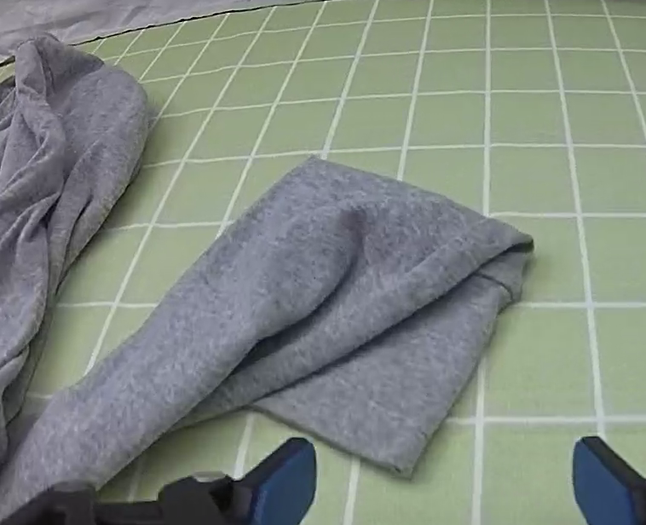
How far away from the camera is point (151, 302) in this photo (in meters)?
0.263

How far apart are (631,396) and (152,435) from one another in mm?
157

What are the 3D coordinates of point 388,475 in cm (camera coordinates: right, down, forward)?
(1.9, 6.6, 18.8)

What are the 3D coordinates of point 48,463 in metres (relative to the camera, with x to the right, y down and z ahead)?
(-0.095, 0.065, 0.193)

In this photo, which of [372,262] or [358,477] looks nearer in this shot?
[358,477]

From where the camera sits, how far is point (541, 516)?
0.545 feet

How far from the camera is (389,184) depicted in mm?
245

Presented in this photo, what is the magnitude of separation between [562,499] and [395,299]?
84 mm

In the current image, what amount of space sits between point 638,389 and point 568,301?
0.044m

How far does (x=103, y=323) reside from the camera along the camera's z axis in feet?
0.862

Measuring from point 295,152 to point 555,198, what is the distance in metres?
0.129

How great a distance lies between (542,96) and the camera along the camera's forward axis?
0.999 ft

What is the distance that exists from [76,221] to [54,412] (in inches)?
4.48

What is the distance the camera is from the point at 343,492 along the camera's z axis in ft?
0.615

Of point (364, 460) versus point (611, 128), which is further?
point (611, 128)

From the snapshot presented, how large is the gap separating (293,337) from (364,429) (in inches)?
1.65

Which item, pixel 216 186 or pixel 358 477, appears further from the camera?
pixel 216 186

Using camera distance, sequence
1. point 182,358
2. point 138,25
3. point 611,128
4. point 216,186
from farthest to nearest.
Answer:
1. point 138,25
2. point 216,186
3. point 611,128
4. point 182,358

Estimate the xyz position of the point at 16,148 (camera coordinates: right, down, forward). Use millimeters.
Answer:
(-184, -67, 343)

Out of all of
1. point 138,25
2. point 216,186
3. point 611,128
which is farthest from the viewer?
point 138,25

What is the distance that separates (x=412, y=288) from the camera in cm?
21.0

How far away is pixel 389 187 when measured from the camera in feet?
0.794

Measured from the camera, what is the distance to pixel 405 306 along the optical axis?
0.209 metres
